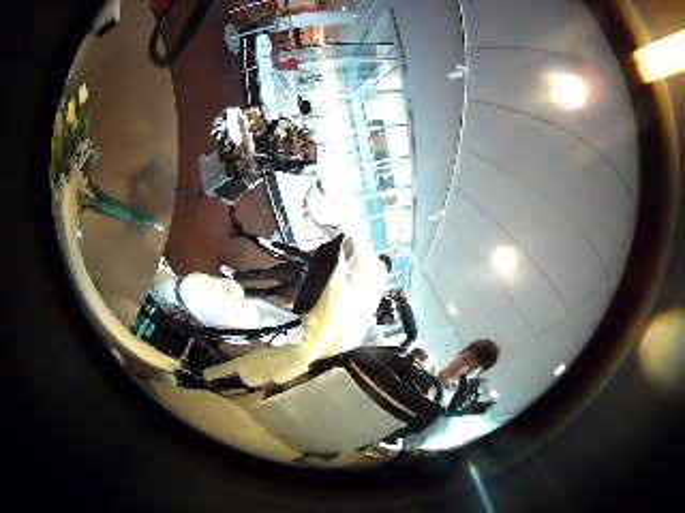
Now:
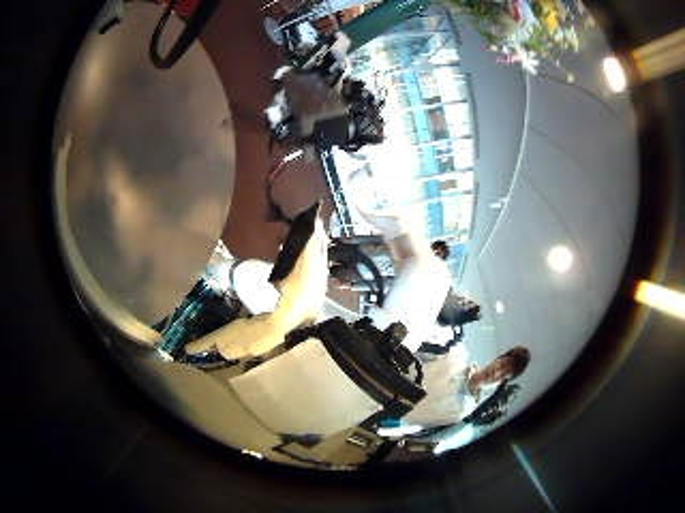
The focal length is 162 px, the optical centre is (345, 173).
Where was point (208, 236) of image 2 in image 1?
[156, 253]
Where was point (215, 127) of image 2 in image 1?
[161, 136]
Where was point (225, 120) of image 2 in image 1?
[172, 130]
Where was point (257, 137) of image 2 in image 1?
[200, 149]
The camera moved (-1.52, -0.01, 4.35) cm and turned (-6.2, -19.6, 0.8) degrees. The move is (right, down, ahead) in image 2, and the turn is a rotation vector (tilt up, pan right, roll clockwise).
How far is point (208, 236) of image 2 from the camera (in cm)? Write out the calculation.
Same point in image 1: (156, 253)
Lens distortion: too large to triangulate
Estimated depth ≈ 36.2 cm
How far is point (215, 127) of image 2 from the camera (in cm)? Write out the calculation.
Same point in image 1: (161, 136)
Lens distortion: too large to triangulate
Estimated depth ≈ 44.0 cm
